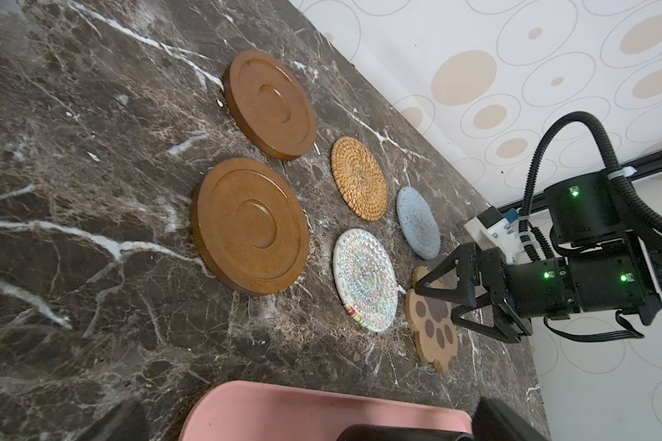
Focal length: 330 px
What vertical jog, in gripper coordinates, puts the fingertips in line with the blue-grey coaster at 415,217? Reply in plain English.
Shift 114 mm down.
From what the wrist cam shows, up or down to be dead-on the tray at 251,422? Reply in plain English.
Down, in the image.
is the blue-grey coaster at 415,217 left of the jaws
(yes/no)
no
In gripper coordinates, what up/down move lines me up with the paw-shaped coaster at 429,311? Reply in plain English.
Go 195 mm down.
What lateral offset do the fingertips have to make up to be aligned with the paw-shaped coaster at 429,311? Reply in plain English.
My estimate is 158 mm right.
